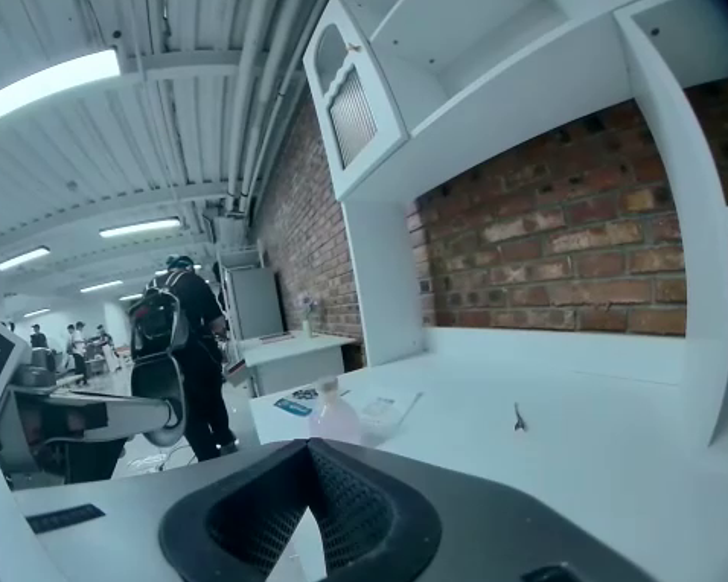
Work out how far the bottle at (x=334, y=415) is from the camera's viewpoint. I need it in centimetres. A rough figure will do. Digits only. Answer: 29
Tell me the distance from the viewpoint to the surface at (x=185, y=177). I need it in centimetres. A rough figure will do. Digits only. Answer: 235
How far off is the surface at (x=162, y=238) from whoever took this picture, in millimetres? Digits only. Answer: 3154
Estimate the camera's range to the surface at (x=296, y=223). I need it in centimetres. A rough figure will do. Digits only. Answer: 195
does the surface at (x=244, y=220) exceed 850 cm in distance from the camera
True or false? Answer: False
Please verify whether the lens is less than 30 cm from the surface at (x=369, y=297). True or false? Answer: False
